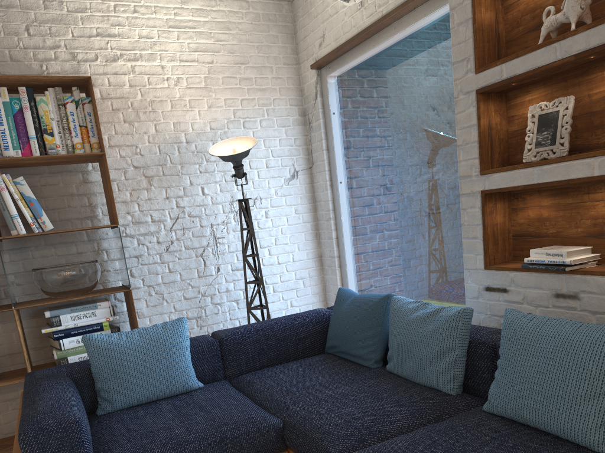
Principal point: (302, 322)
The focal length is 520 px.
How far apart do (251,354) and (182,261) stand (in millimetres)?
1153

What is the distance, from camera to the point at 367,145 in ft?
11.7

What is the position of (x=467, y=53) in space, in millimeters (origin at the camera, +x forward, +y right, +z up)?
(2309, 738, 1205)

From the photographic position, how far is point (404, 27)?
2924 millimetres

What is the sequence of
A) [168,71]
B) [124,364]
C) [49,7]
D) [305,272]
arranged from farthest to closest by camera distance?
[305,272]
[168,71]
[49,7]
[124,364]

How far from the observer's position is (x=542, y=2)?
6.99 feet

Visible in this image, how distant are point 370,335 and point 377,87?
5.62 ft

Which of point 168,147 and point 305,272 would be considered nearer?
point 168,147

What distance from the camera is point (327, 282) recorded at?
4264mm

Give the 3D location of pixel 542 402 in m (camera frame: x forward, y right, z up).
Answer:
(1.73, 0.81, -0.27)

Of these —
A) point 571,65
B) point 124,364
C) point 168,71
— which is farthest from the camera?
point 168,71

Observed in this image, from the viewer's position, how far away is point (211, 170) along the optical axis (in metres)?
3.77

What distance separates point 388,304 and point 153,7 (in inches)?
102

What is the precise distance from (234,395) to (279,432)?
45 cm

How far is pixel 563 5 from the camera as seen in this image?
1.94m

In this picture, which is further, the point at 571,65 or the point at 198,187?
the point at 198,187

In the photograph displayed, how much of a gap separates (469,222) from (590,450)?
1.25 metres

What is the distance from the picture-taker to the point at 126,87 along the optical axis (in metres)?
3.44

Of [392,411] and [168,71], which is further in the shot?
[168,71]

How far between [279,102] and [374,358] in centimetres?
230

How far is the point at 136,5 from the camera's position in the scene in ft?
11.2

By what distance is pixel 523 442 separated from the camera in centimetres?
172

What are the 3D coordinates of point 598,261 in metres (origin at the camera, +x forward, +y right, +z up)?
(2.14, 1.23, 0.25)
